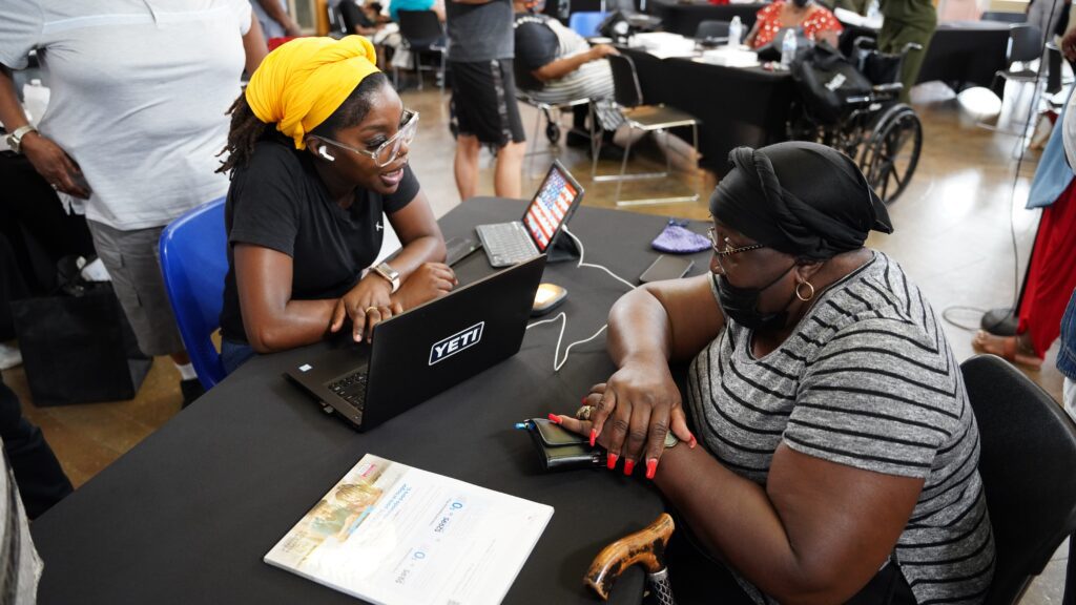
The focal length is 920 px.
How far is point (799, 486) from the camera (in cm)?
112.9
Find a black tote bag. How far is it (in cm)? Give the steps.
Position in the image: (79, 348)
Edges: (11, 308), (141, 383)
Size in the image = sqrt((141 - 11)^2 + (383 - 308)^2) = 150 px
Physical size: about 40.5 cm
Depth = focal length * physical size / size in the image = 920 * 40.5 / 150 = 248.4 cm
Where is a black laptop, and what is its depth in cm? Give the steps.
Position in the image: (425, 348)
Edges: (319, 399), (543, 268)
Size in the image = sqrt((543 - 319)^2 + (399 - 268)^2) = 259 px
Physical size: about 38.8 cm
Depth = focal length * physical size / size in the image = 920 * 38.8 / 259 = 137.8 cm
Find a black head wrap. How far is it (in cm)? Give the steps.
Position in the image: (799, 200)
Edges: (719, 184), (891, 223)
Size in the image = sqrt((891 - 719)^2 + (223 - 184)^2) = 176 px
Physical size: about 22.8 cm
Depth = focal length * physical size / size in the image = 920 * 22.8 / 176 = 119.2 cm
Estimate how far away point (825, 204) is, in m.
1.18
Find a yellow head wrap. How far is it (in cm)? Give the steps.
Position in the image: (308, 82)
Edges: (254, 115), (372, 44)
Size in the image = sqrt((372 - 254)^2 + (115 - 44)^2) = 138 px
Physical size: about 23.2 cm
Depth = focal length * physical size / size in the image = 920 * 23.2 / 138 = 154.7 cm
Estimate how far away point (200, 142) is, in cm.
205.3
